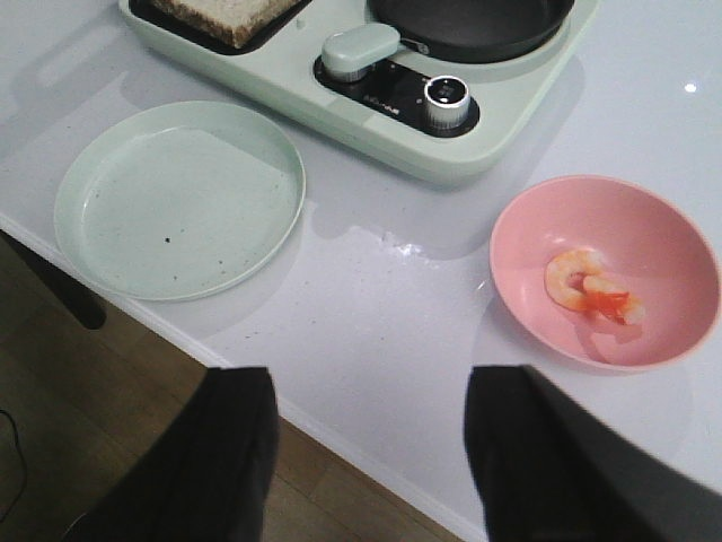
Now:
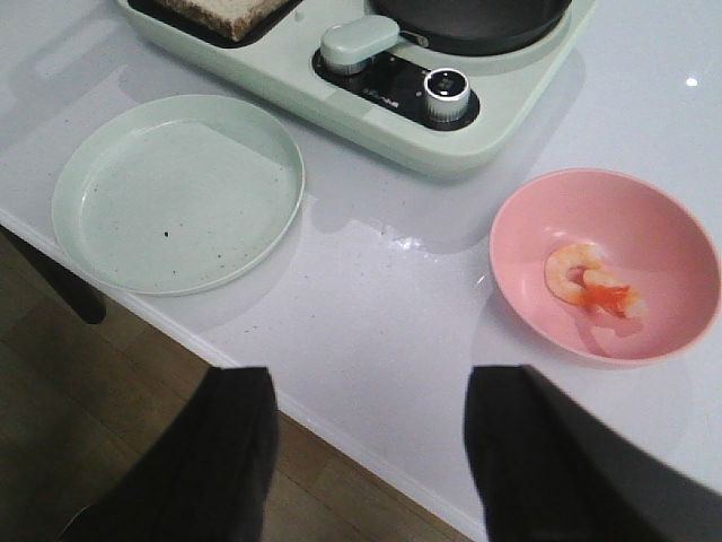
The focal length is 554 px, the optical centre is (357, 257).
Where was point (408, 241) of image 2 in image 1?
[409, 247]
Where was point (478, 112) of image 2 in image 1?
[478, 119]
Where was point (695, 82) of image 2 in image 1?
[694, 88]
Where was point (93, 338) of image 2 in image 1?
[93, 343]
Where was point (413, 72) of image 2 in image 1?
[413, 79]
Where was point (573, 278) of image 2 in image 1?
[573, 284]
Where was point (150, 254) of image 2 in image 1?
[151, 260]
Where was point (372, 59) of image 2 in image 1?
[373, 66]
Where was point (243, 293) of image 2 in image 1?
[244, 298]
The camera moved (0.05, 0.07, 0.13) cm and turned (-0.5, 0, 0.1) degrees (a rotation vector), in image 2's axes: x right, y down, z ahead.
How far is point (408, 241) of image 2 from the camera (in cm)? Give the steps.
Match in image 1: (409, 247)
Lens distortion: small
Without the rotation = (409, 247) rotated by (0.5, 0, -0.1) degrees = (409, 242)
Shift in x = 409 − 408 = 1 px, too small to triangulate
Depth ≈ 41.0 cm
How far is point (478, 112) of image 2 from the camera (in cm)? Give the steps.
Match in image 1: (478, 119)
Lens distortion: small
Without the rotation = (478, 119) rotated by (0.5, 0, -0.1) degrees = (478, 114)
Shift in y = 114 − 112 = 2 px, too small to triangulate
Depth ≈ 39.1 cm
